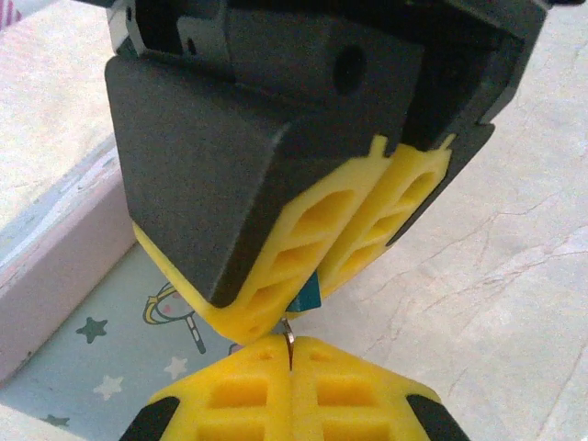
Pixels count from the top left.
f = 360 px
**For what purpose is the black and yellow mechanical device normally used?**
Grasping and holding objects

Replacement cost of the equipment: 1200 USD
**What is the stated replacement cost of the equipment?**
The stated replacement cost of the equipment is 1200 USD.

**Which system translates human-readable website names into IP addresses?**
The Domain Name System (DNS)

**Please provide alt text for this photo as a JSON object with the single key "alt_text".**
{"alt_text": "Black and yellow mechanical parts above a pale marbled surface, beside a pale blue area decorated with stars."}

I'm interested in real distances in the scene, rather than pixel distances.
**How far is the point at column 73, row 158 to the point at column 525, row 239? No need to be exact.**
329 mm

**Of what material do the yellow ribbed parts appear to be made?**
The yellow ribbed parts appear to be made of plastic or a rubber-like material.

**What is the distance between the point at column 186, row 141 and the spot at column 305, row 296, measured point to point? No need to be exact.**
43 mm

